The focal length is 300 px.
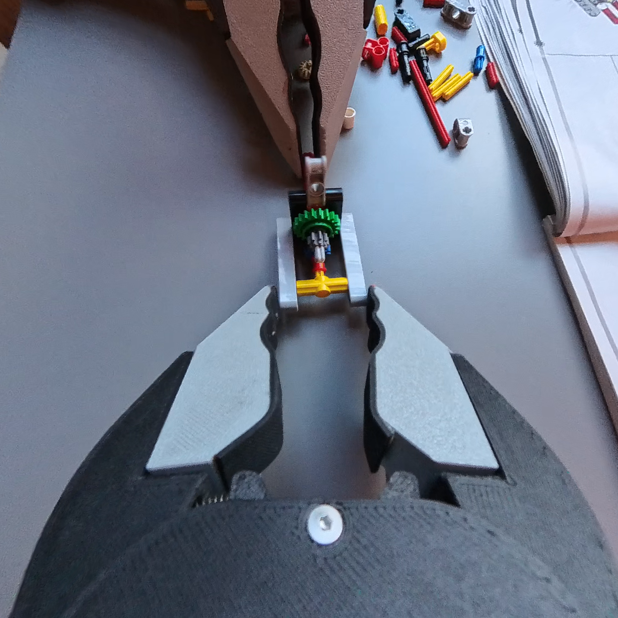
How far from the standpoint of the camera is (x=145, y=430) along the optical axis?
2.77 inches

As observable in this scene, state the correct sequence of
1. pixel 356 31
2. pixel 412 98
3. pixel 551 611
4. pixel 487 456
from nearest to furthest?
1. pixel 551 611
2. pixel 487 456
3. pixel 356 31
4. pixel 412 98

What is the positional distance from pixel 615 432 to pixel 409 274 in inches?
4.54

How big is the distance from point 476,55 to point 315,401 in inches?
8.94

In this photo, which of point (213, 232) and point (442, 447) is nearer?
point (442, 447)

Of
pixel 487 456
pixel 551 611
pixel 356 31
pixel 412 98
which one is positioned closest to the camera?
pixel 551 611

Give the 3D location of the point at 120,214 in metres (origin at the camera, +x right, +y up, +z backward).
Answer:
(-0.107, 0.054, -0.179)

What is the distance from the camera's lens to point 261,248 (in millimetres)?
166

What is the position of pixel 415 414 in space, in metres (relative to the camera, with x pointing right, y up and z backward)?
(0.026, -0.026, -0.072)

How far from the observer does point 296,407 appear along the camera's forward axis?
0.464ft

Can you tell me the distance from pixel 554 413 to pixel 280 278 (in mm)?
141

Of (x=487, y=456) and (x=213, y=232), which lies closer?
(x=487, y=456)

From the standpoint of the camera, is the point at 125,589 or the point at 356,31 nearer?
the point at 125,589

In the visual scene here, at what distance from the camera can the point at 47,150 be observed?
19.6 centimetres

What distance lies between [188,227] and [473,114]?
180mm

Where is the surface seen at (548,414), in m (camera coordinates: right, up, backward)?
(0.109, -0.048, -0.130)

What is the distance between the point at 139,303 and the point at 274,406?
0.122 meters

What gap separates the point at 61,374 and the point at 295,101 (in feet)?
0.664

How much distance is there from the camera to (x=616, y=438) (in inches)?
4.92

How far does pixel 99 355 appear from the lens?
157 millimetres

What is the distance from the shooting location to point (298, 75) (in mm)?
198

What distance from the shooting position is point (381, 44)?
7.41 inches

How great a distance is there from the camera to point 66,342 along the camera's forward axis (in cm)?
16.0
